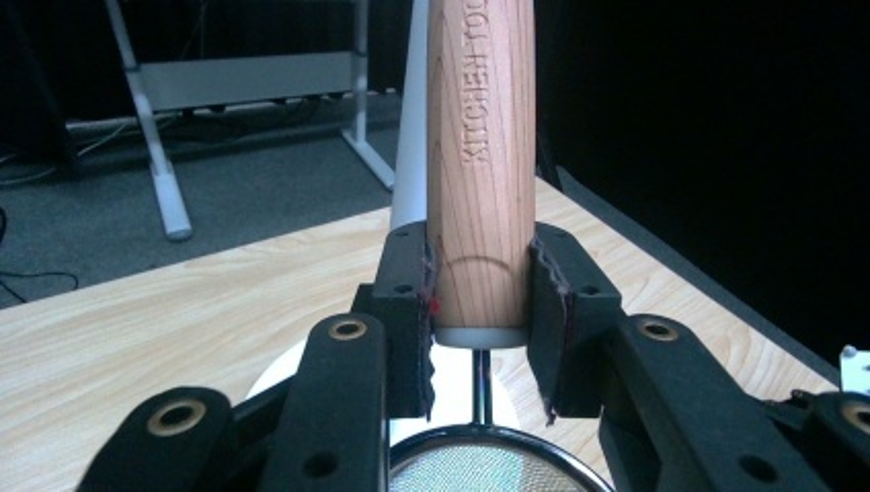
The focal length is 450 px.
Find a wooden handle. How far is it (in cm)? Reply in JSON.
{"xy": [481, 29], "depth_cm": 9.6}
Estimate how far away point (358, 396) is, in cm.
5.7
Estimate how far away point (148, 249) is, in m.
1.223
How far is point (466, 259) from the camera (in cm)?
9.5
